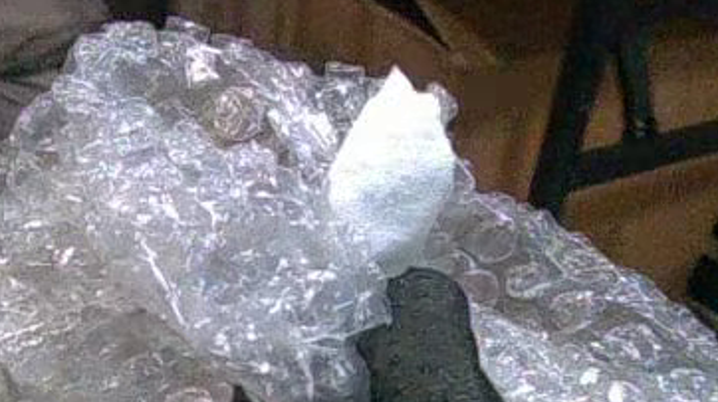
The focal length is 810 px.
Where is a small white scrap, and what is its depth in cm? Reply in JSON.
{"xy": [389, 177], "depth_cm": 8.6}
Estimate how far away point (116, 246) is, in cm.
7.6
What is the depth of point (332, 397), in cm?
7.0
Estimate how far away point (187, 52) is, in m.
0.095
